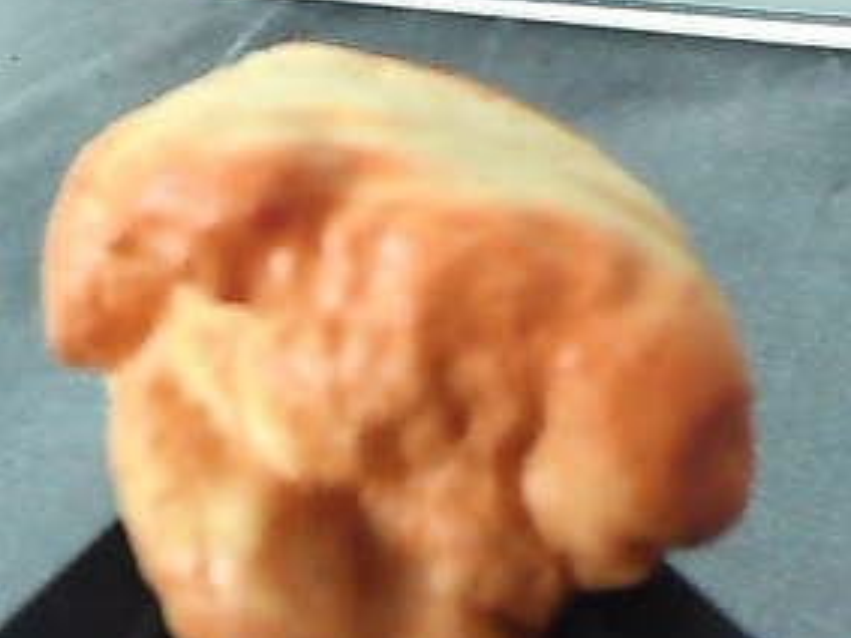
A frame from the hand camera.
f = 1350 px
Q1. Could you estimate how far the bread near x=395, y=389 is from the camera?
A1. Estimated at 7.9 centimeters.

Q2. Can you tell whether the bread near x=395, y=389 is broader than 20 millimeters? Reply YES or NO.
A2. YES

